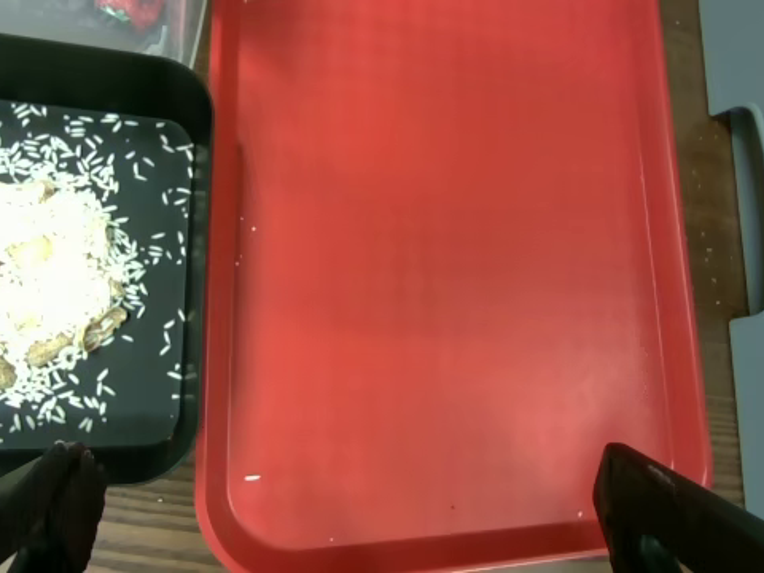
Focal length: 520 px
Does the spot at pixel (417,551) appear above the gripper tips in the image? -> no
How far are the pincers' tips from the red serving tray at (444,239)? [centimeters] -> 22.2
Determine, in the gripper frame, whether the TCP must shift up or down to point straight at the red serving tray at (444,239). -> down
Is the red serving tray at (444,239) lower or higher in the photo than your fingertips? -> higher
